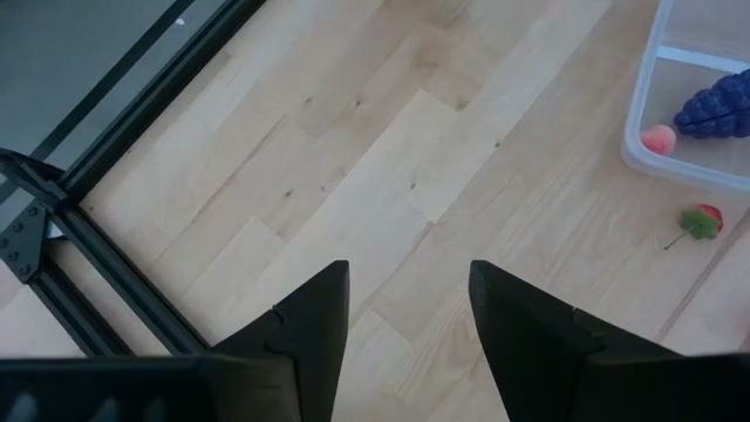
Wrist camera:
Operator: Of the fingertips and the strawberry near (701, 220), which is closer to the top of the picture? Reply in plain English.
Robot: The strawberry near (701, 220) is nearer the top of the picture than the fingertips.
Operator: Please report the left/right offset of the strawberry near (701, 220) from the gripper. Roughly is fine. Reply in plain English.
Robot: The side-to-side move that centers the gripper on the strawberry near (701, 220) is 24 cm right.
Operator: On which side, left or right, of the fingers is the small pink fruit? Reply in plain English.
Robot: Relative to the gripper, the small pink fruit is on the right.
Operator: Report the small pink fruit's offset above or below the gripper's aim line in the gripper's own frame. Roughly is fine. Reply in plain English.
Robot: In the wrist camera image, the vertical offset of the small pink fruit from the gripper's pointing line is 1 cm up.
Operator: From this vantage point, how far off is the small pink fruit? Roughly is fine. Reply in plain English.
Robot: The camera depth at the small pink fruit is 30 cm.
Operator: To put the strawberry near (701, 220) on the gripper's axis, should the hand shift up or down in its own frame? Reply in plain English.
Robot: In gripper coordinates, pointing straight at the strawberry near (701, 220) requires the gripper to move down.
